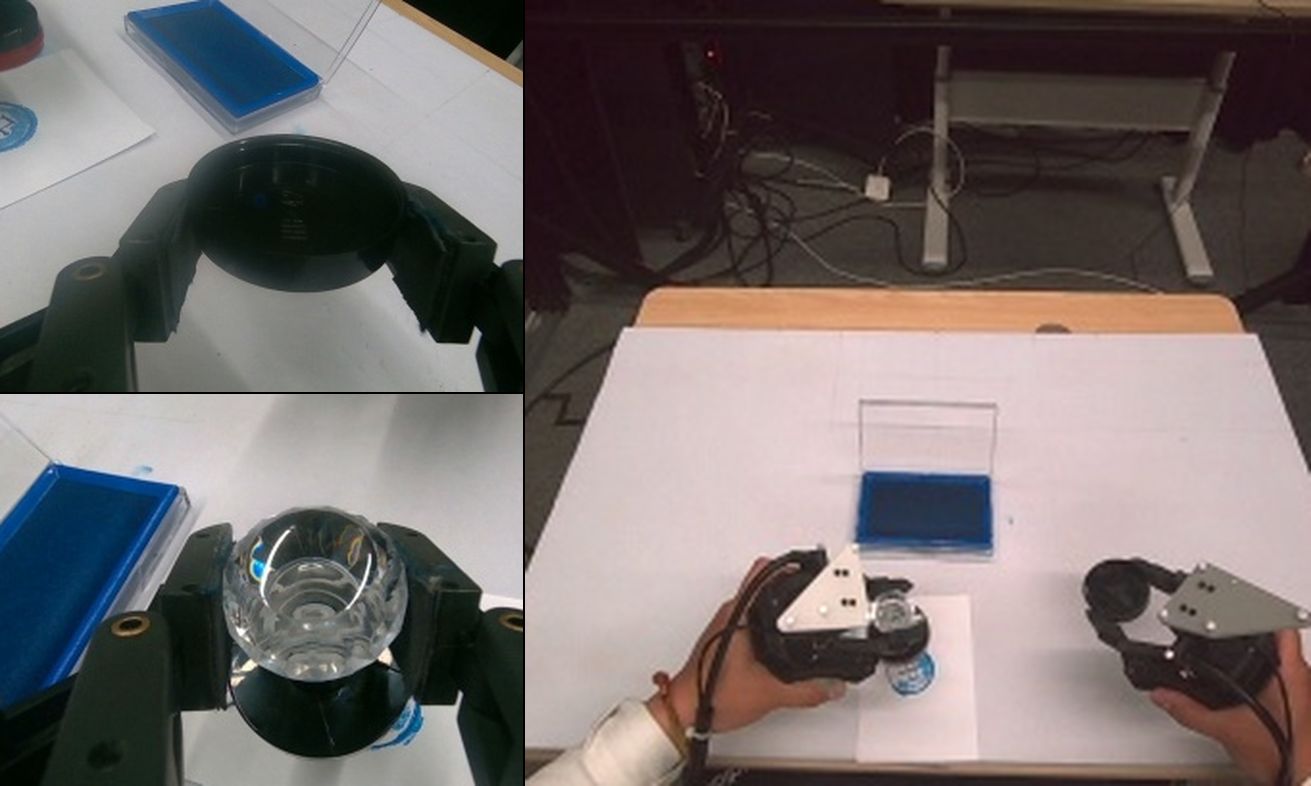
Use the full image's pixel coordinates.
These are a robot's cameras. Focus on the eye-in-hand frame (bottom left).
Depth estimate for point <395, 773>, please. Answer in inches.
5.8 inches
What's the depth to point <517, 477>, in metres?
0.207 metres
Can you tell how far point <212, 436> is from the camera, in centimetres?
25.8 centimetres
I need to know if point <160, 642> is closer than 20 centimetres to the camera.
yes
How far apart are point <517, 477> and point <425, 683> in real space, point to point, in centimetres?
17.5 centimetres
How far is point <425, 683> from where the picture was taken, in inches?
3.4 inches
